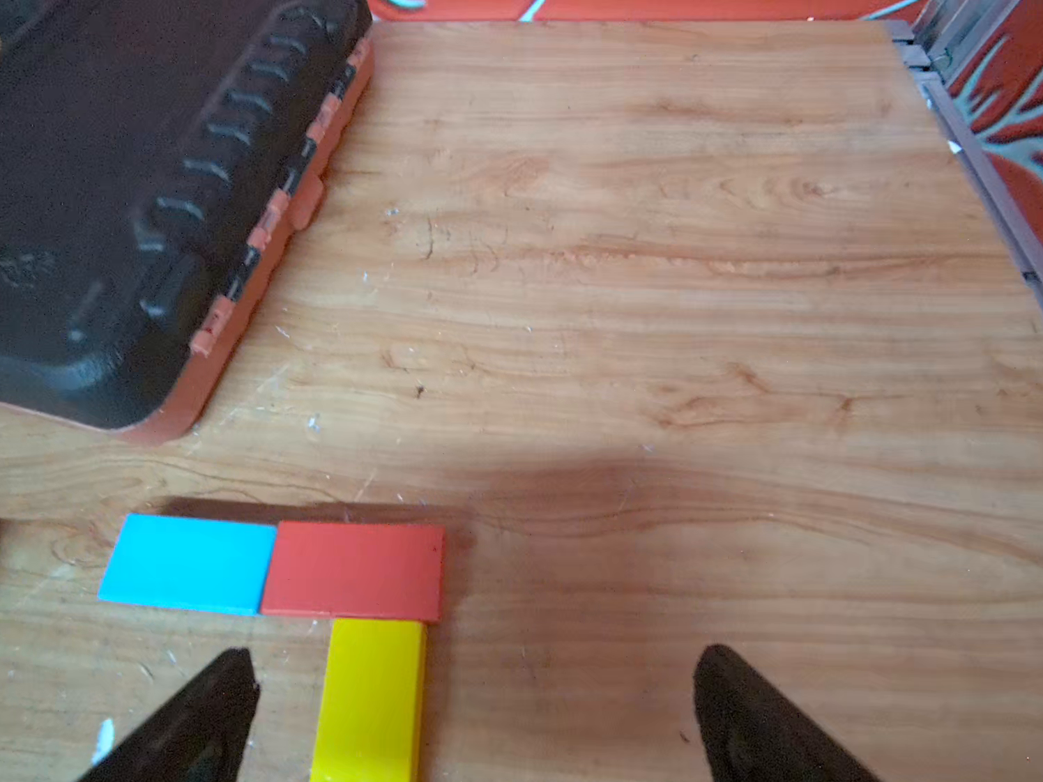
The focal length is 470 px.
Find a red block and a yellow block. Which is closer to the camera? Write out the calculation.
Red block: at (344, 569), depth ≈ 16.6 cm
Yellow block: at (362, 780), depth ≈ 14.0 cm
Compare the depths: 14.0 < 16.6
Closer to the camera: yellow block
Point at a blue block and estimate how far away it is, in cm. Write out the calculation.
Location: (180, 563)
Endpoints: (111, 556), (267, 571)
Size in the image = √((267 - 111)² + (571 - 556)²) = 157 px
Real size ≈ 5.7 cm
Distance = focal length × real size / size in the image = 470 × 5.7 / 157 = 17.1 cm
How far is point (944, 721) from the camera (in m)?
0.153
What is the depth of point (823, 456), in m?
0.193
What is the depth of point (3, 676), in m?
0.166
